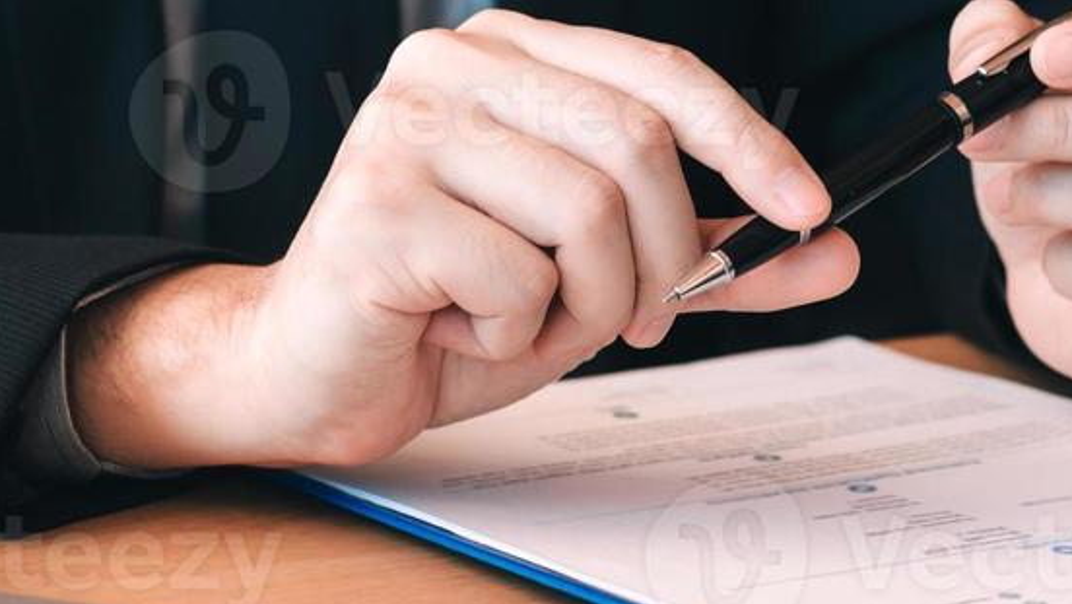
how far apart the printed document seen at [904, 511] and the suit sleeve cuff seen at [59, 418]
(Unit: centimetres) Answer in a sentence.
A straight line from the printed document seen at [904, 511] to the suit sleeve cuff seen at [59, 418] would be 22.1 cm long.
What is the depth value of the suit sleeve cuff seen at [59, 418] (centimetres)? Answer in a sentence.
Relative to the camera, the suit sleeve cuff seen at [59, 418] sits at a depth of 101.7 cm.
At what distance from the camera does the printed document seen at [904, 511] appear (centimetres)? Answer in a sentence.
The printed document seen at [904, 511] sits 100.5 cm from the camera.
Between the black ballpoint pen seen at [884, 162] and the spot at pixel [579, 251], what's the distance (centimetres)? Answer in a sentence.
The real-world distance between the black ballpoint pen seen at [884, 162] and the spot at pixel [579, 251] is approximately 8.6 cm.
